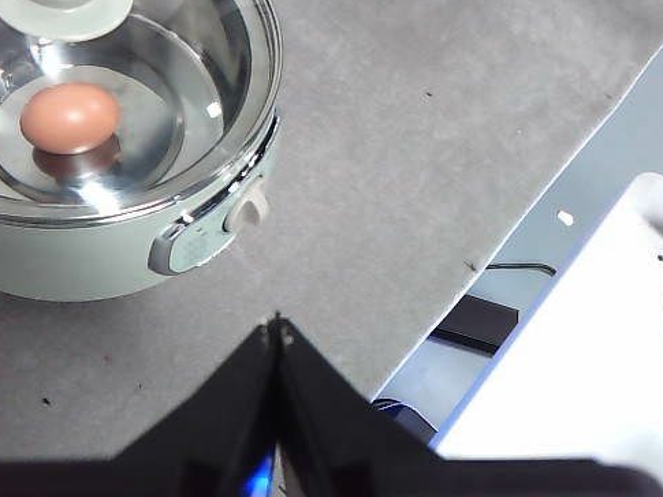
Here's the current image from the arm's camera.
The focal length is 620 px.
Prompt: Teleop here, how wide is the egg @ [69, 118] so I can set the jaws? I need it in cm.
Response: Looks like 4.5 cm.

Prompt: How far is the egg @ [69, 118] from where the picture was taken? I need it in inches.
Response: Looks like 15.6 in.

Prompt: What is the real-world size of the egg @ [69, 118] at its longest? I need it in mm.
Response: It's 64 mm long.

